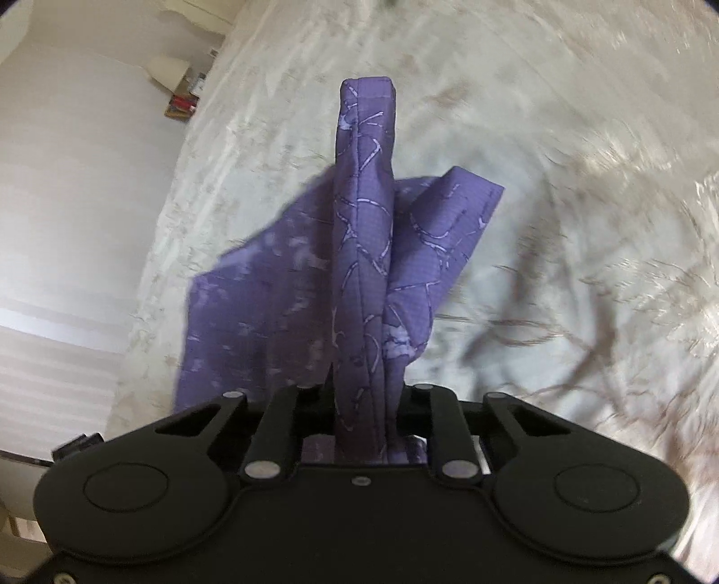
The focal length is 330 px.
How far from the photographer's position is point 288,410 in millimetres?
84

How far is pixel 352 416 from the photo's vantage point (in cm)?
9.8

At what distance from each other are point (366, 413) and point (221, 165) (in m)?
0.61

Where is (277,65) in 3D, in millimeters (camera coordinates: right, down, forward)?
(-166, -448, 511)

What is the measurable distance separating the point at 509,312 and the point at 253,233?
309 millimetres

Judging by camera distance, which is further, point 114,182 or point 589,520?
point 114,182

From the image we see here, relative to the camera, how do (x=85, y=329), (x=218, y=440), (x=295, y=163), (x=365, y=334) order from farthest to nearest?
(x=85, y=329), (x=295, y=163), (x=365, y=334), (x=218, y=440)

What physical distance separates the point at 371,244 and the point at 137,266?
5.630ft

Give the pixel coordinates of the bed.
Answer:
(561, 179)

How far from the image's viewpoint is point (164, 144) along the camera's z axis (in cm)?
152.0

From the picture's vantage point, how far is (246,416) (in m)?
0.09

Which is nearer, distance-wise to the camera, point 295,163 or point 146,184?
point 295,163

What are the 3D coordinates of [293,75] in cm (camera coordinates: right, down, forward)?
(-11.5, -36.1, 44.3)

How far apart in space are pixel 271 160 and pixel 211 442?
0.40 meters

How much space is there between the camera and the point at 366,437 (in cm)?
9.8

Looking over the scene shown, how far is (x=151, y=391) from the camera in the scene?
0.55 m

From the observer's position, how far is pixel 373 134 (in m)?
0.12

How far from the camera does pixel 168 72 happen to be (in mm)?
1348
